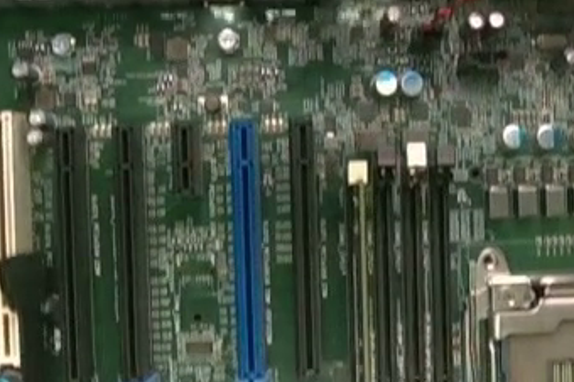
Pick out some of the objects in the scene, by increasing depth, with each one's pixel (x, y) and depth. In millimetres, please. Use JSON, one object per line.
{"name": "black PCIe slot", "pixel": [130, 222], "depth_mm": 230}
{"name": "black RAM slot", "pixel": [188, 178], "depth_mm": 231}
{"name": "blue silver capacitor", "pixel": [411, 81], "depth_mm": 235}
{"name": "black PCIe slot", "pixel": [304, 185], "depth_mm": 235}
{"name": "blue silver capacitor", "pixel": [547, 137], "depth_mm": 236}

